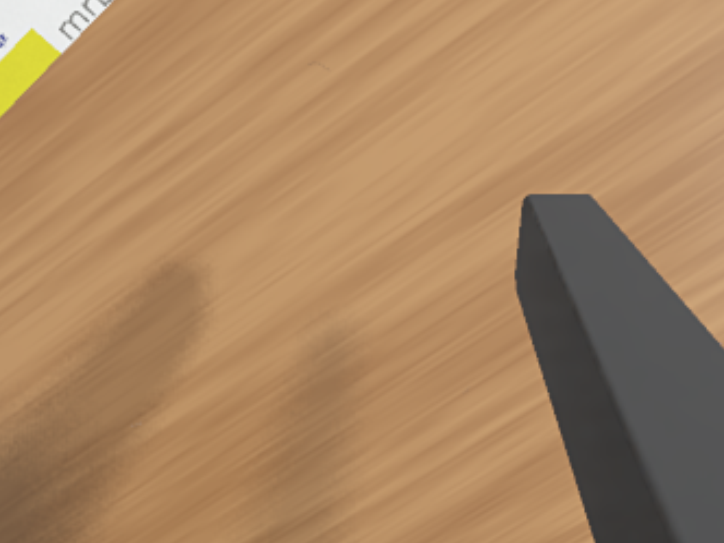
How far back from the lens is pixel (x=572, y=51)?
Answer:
About 23.1 centimeters from the camera.
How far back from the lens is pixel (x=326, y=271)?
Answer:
About 24.8 centimeters from the camera.
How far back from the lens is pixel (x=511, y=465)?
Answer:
About 27.1 centimeters from the camera.
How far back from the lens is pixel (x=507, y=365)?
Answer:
About 26.0 centimeters from the camera.
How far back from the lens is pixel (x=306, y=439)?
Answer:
About 26.5 centimeters from the camera.
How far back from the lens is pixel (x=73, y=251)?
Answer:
About 24.3 centimeters from the camera.
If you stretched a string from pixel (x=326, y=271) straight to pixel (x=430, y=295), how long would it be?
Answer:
Looks like 1.9 centimeters.
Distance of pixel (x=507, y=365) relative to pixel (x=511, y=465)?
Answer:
Around 2.3 centimeters.
